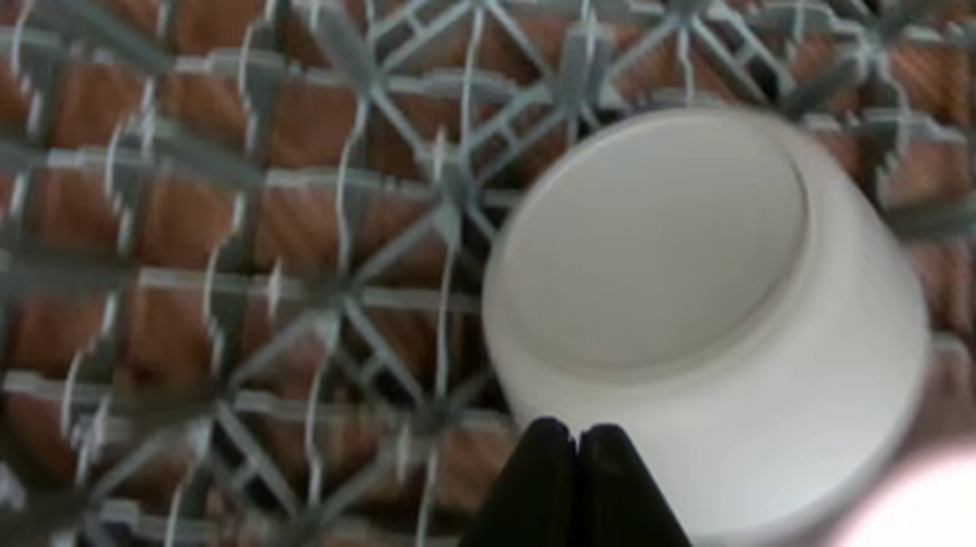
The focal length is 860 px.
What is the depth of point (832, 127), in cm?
30.3
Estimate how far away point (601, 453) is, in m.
0.08
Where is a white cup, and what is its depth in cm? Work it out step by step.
Position in the image: (708, 314)
Edges: (532, 187), (896, 441)
Apparent span = sqrt((896 - 532)**2 + (441 - 187)**2) = 444 px
True span ~ 11.1 cm
Distance from the camera = focal length * true span / apparent span = 860 * 11.1 / 444 = 21.5 cm
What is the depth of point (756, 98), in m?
0.30
